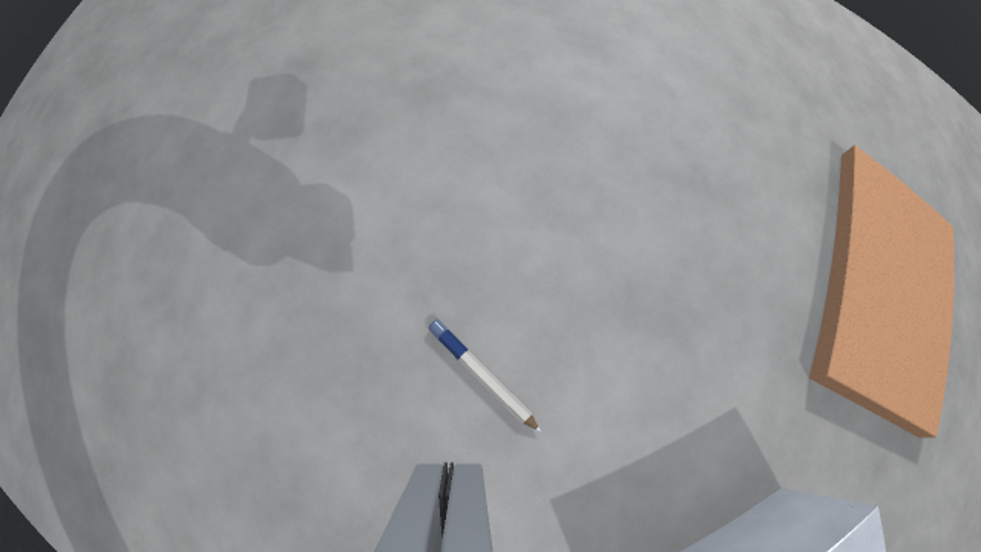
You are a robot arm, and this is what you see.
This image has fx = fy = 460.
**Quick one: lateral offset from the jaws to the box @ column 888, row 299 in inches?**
right 12.5 inches

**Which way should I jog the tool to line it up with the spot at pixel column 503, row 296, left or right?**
right

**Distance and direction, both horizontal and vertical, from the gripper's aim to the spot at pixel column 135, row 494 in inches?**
left 9.4 inches, down 4.5 inches

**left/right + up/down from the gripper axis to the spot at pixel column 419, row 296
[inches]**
left 1.2 inches, up 0.9 inches

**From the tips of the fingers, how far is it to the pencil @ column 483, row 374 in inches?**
5.8 inches

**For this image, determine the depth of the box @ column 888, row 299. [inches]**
10.1 inches

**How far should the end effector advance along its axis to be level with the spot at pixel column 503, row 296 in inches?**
6.7 inches

